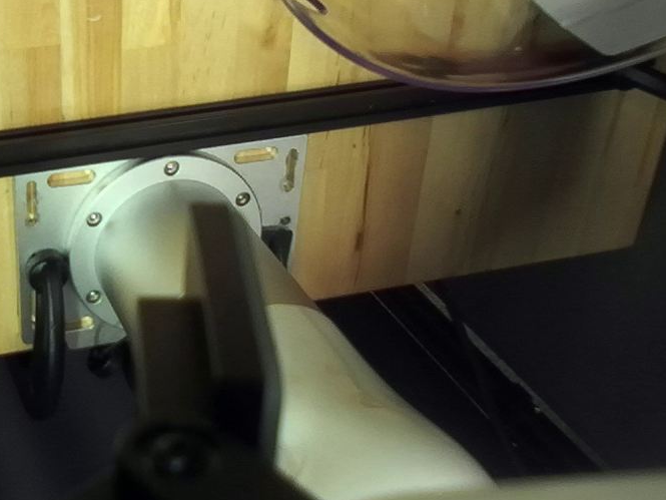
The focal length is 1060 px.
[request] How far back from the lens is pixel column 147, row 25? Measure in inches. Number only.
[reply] 23.5
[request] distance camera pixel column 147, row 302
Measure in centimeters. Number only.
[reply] 13.1
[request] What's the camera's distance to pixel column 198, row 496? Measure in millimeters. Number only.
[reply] 96
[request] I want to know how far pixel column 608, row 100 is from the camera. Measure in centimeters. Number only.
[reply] 77.5
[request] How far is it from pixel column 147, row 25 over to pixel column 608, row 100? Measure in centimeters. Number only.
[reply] 33.4
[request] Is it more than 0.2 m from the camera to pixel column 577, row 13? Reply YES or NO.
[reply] YES.
